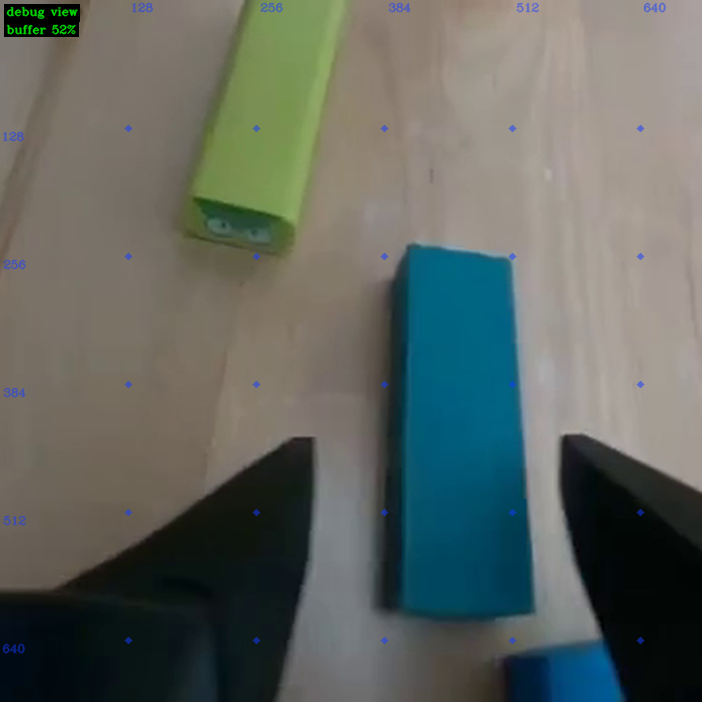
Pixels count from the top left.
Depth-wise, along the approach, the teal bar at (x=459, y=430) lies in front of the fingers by 1.1 cm.
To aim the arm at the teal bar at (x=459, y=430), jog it 0.6 cm right and 0.1 cm up.
